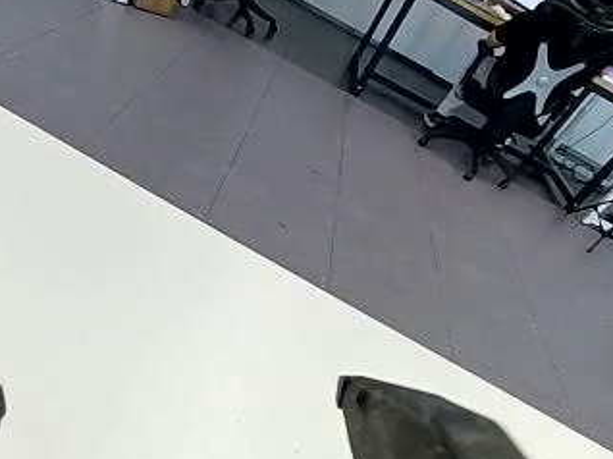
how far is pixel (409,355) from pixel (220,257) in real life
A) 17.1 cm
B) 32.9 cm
A) 17.1 cm

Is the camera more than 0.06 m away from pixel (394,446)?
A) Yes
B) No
A) Yes

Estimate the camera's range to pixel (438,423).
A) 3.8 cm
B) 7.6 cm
B) 7.6 cm

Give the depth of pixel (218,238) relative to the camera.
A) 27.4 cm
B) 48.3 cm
B) 48.3 cm

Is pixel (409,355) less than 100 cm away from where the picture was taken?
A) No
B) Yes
B) Yes

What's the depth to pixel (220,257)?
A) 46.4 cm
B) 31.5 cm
A) 46.4 cm

